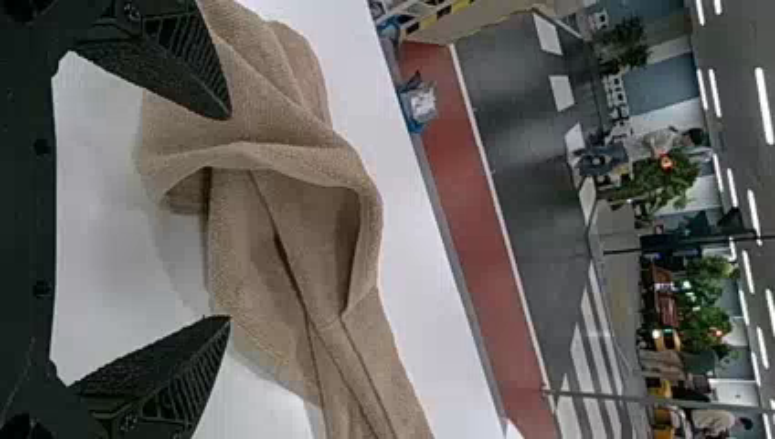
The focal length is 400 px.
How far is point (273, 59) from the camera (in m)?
0.254
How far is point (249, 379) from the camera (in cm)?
26.3
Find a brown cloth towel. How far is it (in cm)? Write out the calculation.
Pixel: (275, 196)
Edge pixels: (206, 269), (377, 190)
Apparent size = √((377 - 206)² + (269 - 190)²) = 188 px
Physical size ≈ 11.7 cm
Depth = focal length · physical size / apparent size = 400 · 11.7 / 188 = 24.9 cm
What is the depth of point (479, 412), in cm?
51.6
